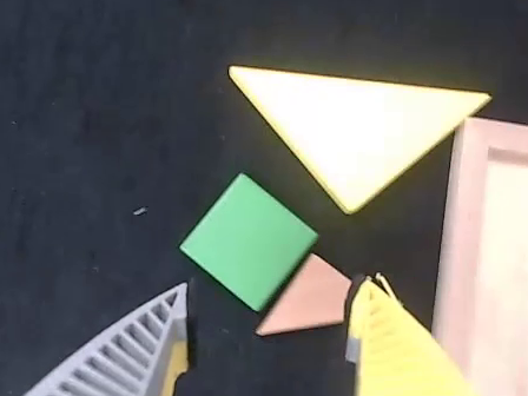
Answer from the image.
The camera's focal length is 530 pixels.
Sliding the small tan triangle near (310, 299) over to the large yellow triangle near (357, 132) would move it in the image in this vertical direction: up.
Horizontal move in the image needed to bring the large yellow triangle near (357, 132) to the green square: left.
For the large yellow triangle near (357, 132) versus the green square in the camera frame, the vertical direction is up.
